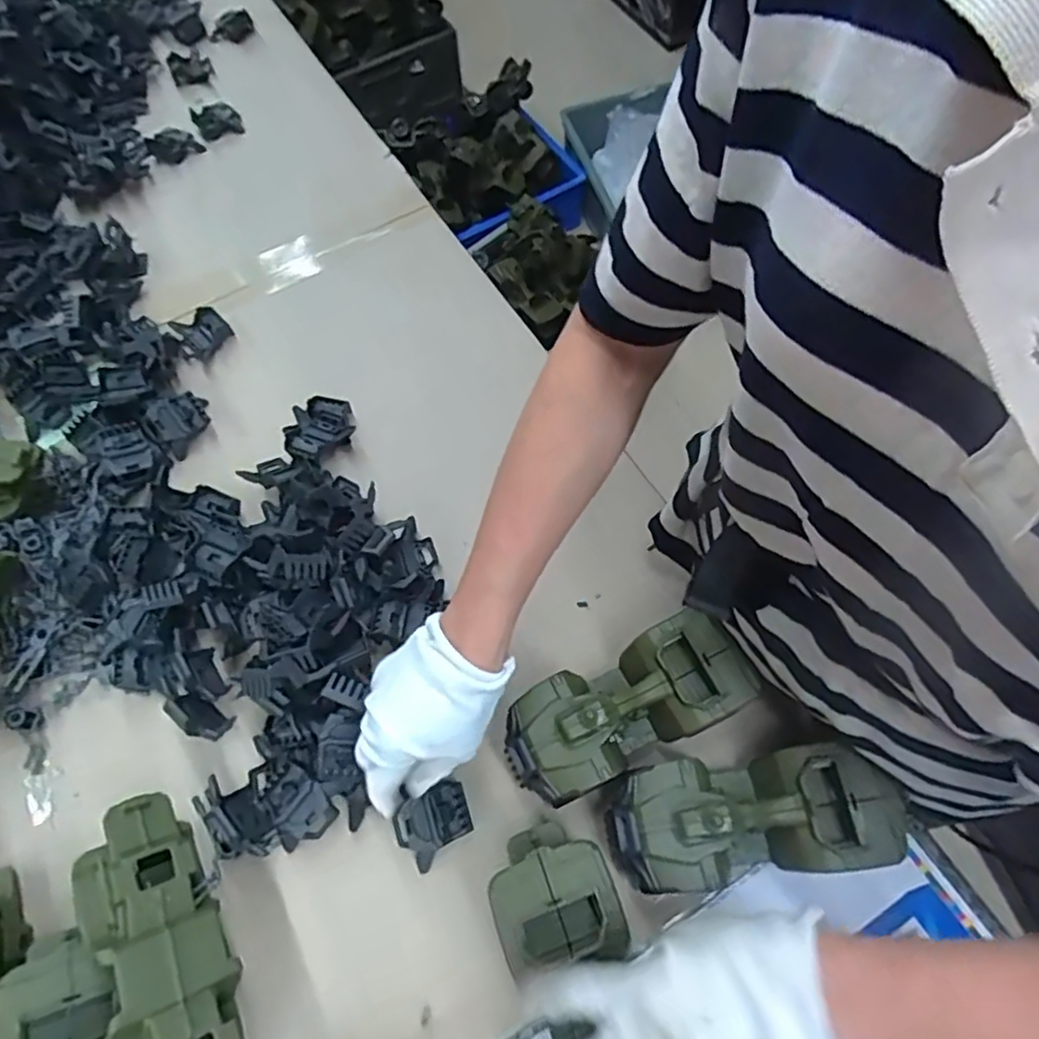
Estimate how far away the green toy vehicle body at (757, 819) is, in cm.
45.9
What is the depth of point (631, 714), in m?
0.456
